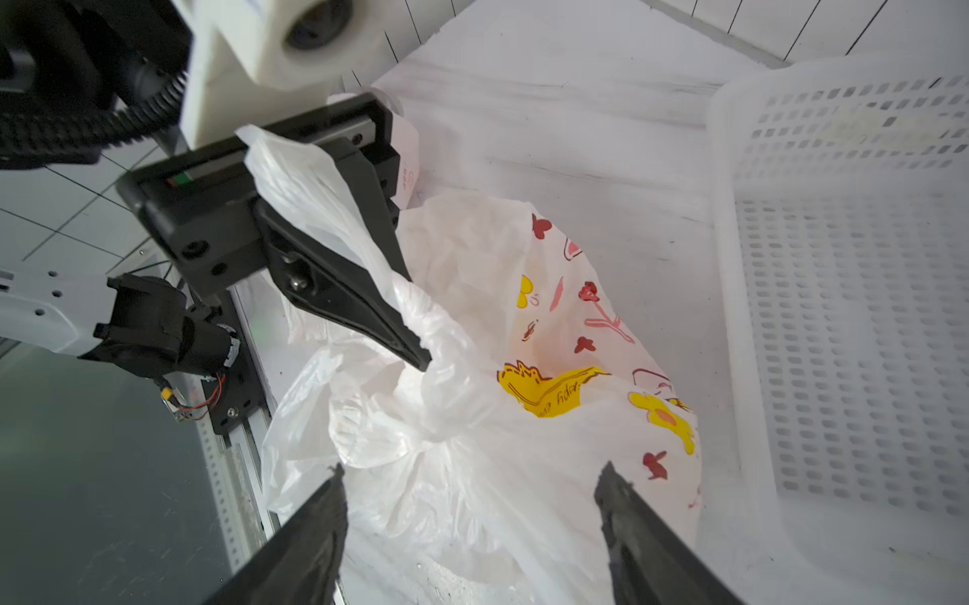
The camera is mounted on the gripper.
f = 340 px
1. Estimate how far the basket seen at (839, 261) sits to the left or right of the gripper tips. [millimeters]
right by 350
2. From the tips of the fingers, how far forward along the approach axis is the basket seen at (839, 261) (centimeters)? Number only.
24.6
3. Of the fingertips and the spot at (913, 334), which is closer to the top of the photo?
the spot at (913, 334)
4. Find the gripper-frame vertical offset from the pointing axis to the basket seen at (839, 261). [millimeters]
down by 24
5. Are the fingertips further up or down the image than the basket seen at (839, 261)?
down
